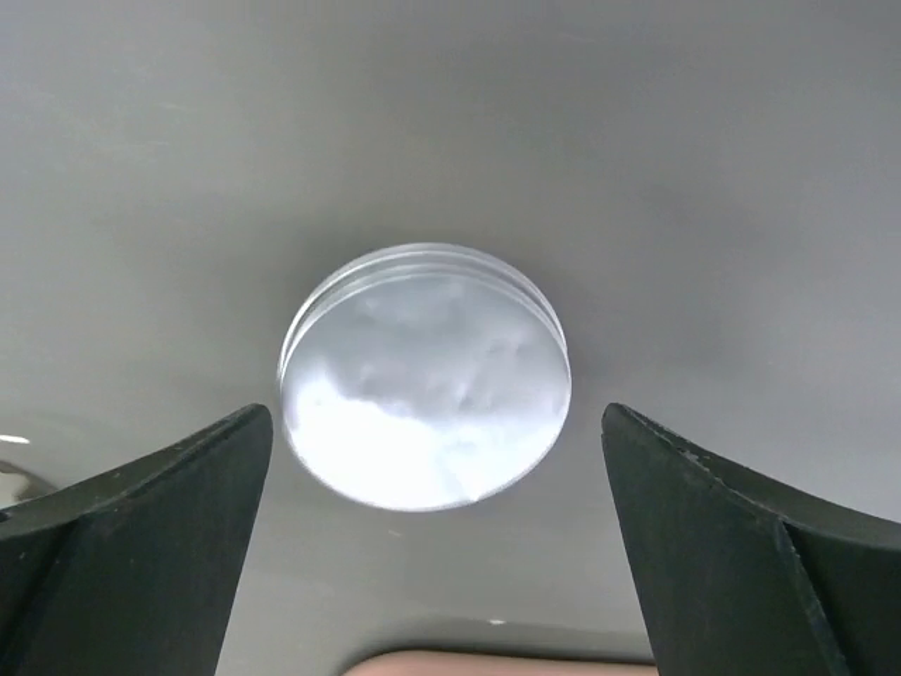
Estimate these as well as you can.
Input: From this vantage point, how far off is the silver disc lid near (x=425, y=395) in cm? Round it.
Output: 14
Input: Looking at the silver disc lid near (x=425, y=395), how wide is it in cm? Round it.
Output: 8
